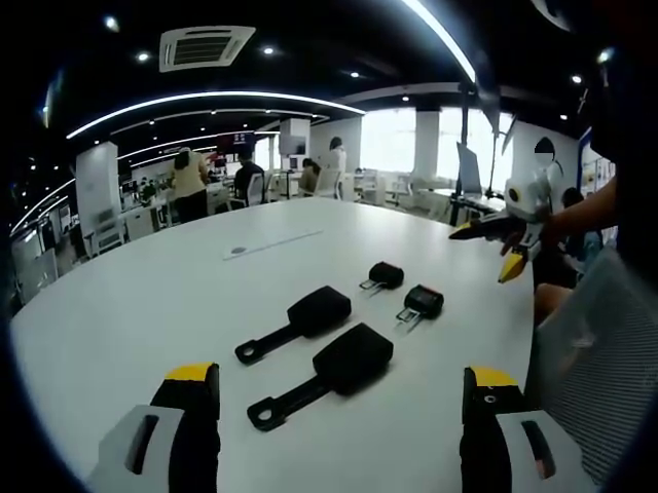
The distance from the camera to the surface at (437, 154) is 3.26 meters.
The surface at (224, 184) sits 2.70 meters from the camera.
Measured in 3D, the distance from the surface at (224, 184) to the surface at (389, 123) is 3.38 meters.
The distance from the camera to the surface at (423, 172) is 3.55 meters.
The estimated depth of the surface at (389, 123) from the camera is 3.74 meters.
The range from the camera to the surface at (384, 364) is 0.21 meters.
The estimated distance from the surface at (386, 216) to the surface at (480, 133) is 3.32 meters.
